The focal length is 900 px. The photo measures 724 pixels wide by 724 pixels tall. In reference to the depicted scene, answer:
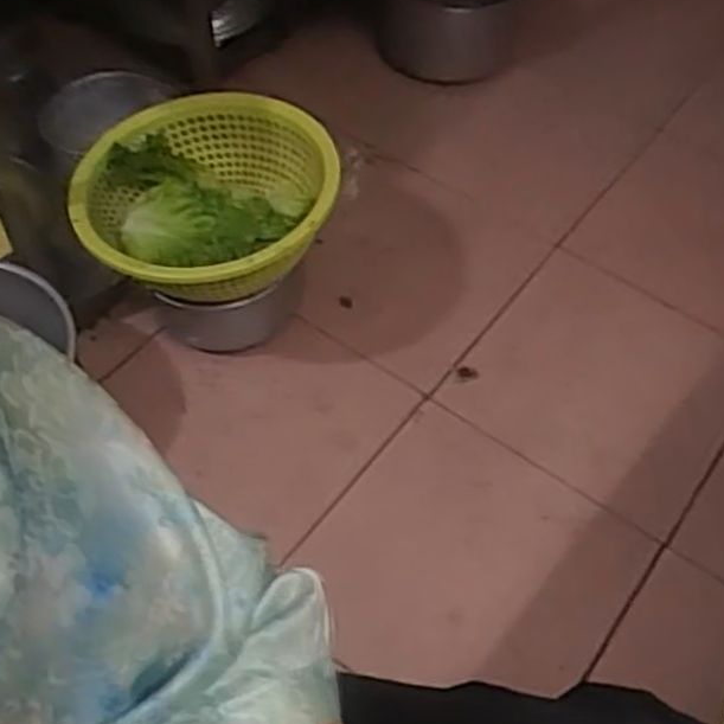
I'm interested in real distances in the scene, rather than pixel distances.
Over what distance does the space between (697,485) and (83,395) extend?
3.776 feet

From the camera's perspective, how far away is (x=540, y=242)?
157.5 centimetres

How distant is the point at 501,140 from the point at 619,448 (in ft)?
2.12

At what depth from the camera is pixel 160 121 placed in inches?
52.03

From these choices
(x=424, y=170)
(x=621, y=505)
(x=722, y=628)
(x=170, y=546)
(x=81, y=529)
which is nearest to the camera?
(x=81, y=529)

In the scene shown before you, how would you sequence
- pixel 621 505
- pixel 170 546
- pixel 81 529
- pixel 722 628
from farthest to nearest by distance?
1. pixel 621 505
2. pixel 722 628
3. pixel 170 546
4. pixel 81 529

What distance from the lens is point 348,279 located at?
1471mm

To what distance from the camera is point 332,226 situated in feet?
5.07

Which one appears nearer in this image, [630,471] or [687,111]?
[630,471]

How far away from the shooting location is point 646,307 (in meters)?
1.41

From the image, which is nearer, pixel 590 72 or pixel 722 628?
pixel 722 628

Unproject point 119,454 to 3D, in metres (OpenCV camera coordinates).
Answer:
(-0.074, 0.028, 0.276)

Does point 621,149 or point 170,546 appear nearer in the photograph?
point 170,546

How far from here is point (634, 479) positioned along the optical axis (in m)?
1.29

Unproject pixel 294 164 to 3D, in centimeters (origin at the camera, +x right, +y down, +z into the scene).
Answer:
(-9.9, -29.1, 134.5)

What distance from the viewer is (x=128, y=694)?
0.28 m

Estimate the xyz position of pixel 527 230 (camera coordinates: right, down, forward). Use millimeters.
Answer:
(292, -231, 1587)

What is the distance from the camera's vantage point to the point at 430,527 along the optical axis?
1.24 meters

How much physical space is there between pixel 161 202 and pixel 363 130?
1.613 feet

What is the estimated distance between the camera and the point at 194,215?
1.25 m

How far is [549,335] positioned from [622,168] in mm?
455

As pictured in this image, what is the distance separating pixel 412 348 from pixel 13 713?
46.42 inches

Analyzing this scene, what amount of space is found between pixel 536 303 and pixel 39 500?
1.20 m
